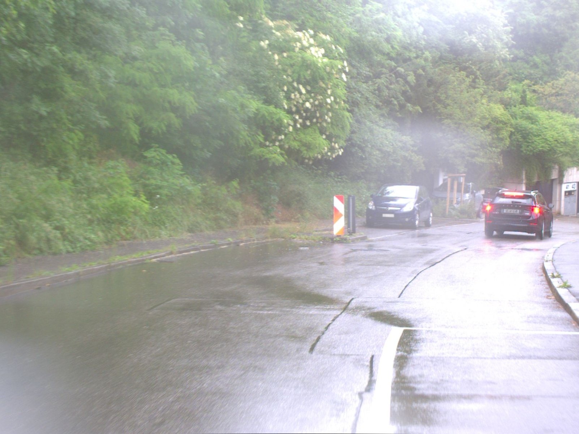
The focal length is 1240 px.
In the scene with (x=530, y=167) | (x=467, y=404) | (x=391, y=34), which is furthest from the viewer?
(x=530, y=167)

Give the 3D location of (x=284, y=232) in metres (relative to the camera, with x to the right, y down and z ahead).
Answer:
(-0.11, 0.40, 31.23)

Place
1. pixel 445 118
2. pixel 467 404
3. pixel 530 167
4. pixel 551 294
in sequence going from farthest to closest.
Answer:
pixel 530 167
pixel 445 118
pixel 551 294
pixel 467 404

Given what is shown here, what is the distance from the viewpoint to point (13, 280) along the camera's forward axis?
16436 millimetres

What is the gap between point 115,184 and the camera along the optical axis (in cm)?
2562

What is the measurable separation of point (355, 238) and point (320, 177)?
13031 mm

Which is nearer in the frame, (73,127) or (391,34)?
(73,127)

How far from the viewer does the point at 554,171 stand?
240ft

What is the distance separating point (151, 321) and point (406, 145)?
3669 centimetres

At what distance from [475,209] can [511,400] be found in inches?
1649

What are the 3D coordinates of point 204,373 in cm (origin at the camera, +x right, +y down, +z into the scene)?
(-70, 129, 1025)

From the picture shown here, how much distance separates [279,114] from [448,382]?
23.7 metres

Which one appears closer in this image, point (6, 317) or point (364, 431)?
point (364, 431)

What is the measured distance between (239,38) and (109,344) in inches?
887

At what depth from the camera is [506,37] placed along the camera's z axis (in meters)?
75.5

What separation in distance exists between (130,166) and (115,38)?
3.28 meters

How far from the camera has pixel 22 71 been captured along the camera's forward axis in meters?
23.4

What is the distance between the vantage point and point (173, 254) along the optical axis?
2350cm

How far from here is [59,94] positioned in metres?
24.3

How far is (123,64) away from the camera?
27.6m

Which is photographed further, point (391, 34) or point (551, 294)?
point (391, 34)

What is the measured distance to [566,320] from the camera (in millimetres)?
13741

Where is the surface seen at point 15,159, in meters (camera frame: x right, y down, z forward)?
(-5.14, -1.07, 23.22)
